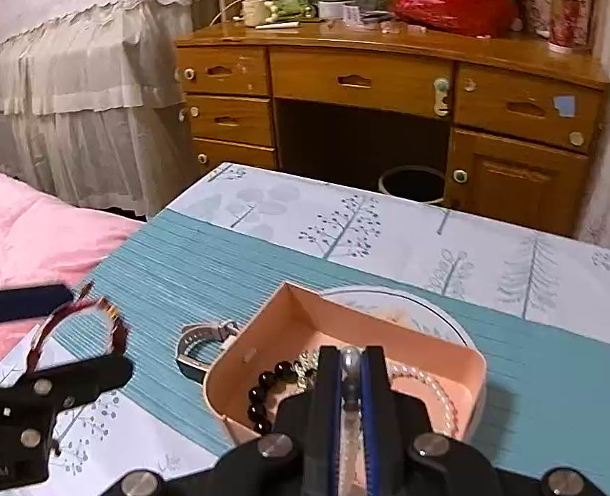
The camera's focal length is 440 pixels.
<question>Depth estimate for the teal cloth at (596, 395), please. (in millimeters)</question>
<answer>284</answer>
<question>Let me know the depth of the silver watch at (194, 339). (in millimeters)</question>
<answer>375</answer>
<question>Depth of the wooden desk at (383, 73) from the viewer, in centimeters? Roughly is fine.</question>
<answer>96</answer>
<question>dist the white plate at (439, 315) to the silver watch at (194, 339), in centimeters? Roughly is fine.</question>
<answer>22</answer>
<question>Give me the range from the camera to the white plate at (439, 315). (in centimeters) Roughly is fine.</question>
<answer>38</answer>
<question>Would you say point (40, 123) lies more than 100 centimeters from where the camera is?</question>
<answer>Yes.</answer>
